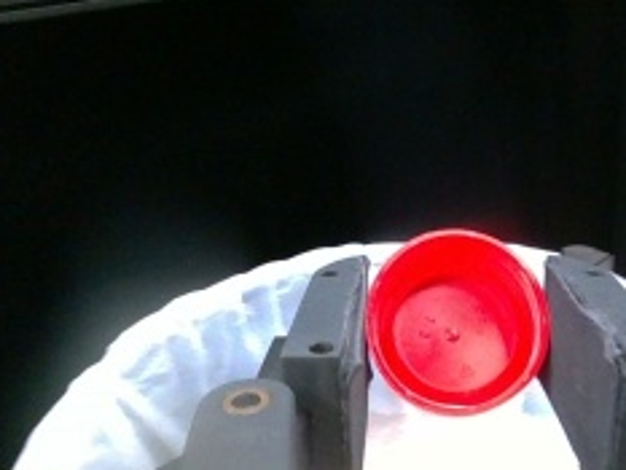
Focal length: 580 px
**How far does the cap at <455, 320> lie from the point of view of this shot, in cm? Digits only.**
10.8

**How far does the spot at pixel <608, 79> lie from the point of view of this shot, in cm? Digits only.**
141.2

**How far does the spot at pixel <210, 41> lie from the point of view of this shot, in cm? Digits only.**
116.7

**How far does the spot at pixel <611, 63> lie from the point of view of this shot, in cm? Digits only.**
139.7

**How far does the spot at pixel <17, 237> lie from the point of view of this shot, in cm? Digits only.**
119.4

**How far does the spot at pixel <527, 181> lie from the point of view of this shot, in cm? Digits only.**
146.9

